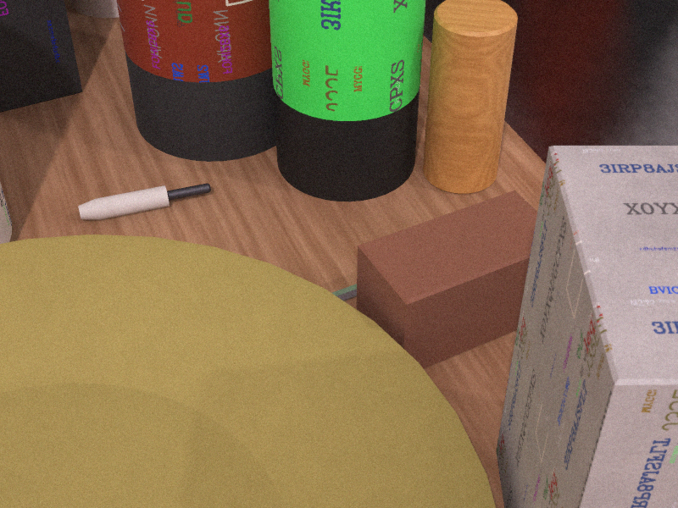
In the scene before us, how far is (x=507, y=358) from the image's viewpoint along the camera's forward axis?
1.137 ft

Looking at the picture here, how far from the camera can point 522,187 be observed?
1.374 ft

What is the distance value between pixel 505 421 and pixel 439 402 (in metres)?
0.021

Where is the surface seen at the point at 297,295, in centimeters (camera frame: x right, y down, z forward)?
(-1.4, 1.4, 34.1)

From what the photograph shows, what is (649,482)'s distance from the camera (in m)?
0.202

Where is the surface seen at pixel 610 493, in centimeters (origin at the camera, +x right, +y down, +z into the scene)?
(5.6, 4.9, 20.4)

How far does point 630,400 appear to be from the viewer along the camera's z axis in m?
0.185

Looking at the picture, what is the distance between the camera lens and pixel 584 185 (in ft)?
0.736

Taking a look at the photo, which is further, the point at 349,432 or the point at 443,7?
the point at 443,7

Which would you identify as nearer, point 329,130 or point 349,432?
point 349,432

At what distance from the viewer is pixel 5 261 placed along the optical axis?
0.354m

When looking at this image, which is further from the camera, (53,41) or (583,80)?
(583,80)

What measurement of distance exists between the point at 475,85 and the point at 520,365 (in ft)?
0.465

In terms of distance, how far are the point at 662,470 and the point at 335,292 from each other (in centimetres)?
18.1

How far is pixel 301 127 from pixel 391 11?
0.202 ft

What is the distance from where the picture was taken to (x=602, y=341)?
190 millimetres

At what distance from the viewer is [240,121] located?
1.382ft
